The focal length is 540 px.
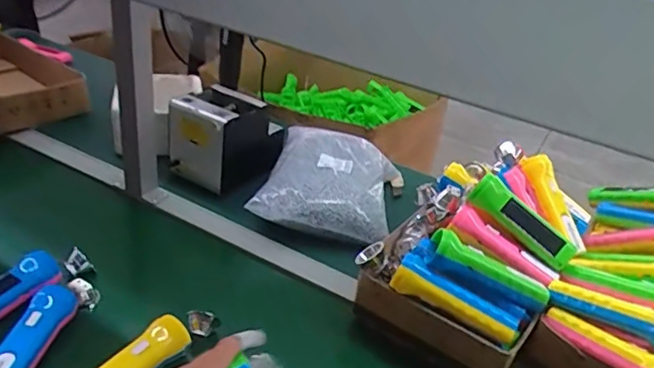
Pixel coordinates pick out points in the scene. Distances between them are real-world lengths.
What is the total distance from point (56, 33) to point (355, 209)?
195.9 cm

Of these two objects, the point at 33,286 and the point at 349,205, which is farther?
the point at 349,205

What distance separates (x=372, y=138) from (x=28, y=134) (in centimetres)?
70.5

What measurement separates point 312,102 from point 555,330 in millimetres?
1147

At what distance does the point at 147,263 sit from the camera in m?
1.02

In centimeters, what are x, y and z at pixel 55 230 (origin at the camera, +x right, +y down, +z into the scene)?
(-50.3, 8.5, 100.8)

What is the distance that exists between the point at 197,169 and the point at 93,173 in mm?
192

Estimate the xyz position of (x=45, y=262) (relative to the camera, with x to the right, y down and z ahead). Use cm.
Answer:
(-36.8, 10.3, 71.4)

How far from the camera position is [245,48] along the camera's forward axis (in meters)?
1.09

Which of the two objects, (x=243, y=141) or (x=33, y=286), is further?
(x=243, y=141)

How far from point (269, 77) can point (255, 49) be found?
2.049ft

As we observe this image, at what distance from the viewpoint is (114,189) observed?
957mm

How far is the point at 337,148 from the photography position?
1016 mm

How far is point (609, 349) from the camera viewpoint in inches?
23.83

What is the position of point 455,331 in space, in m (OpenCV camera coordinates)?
(0.157, 0.180, 0.665)

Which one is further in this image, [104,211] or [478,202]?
[104,211]

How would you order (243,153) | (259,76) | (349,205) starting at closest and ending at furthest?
(349,205)
(243,153)
(259,76)

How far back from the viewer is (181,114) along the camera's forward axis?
2.920 feet

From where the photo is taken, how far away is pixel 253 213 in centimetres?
85.0

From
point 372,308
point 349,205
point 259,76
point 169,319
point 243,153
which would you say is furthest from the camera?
point 259,76

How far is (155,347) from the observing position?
61.3cm

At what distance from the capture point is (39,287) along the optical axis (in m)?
0.69

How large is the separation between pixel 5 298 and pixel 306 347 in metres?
0.39
